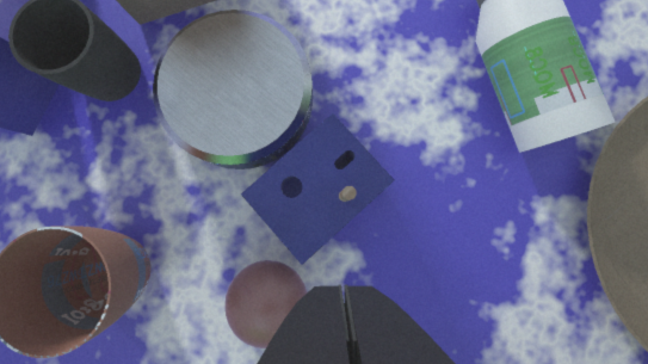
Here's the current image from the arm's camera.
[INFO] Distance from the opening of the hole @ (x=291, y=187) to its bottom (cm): 0.8 cm
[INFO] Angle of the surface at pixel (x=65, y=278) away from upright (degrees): 11°
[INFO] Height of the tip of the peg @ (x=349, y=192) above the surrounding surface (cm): 3.6 cm
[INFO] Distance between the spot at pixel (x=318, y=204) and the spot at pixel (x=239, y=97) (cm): 6.9 cm
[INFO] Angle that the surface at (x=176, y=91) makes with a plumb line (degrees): 90°
